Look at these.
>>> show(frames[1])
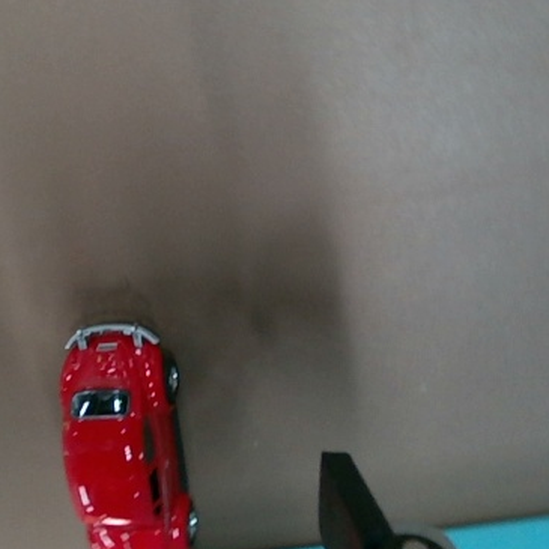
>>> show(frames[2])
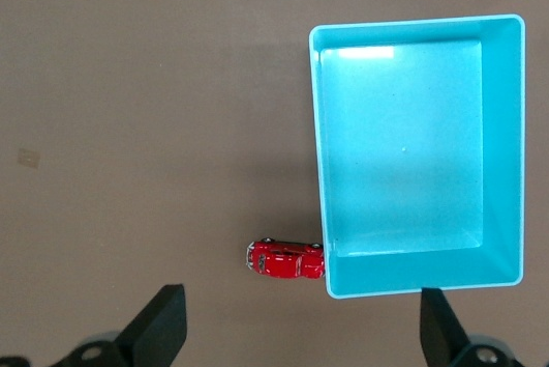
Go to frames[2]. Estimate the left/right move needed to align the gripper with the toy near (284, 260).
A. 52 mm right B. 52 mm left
B. 52 mm left
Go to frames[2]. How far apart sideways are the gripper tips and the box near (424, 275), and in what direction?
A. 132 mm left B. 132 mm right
B. 132 mm right
